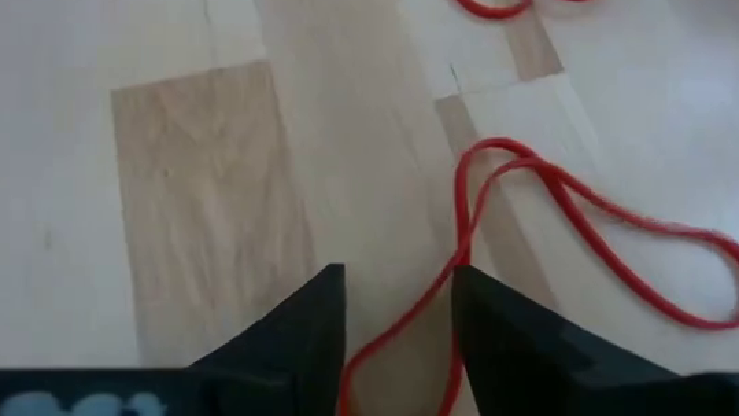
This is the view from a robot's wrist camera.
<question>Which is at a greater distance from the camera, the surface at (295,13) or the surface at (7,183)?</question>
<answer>The surface at (295,13)</answer>
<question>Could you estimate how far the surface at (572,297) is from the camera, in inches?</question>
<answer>4.4 inches</answer>
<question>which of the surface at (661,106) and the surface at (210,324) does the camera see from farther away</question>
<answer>The surface at (661,106)</answer>
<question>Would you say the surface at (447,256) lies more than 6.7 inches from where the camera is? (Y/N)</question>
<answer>N</answer>
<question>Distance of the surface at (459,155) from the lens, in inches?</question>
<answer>4.8 inches</answer>
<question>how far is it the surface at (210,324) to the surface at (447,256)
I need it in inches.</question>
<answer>2.4 inches</answer>
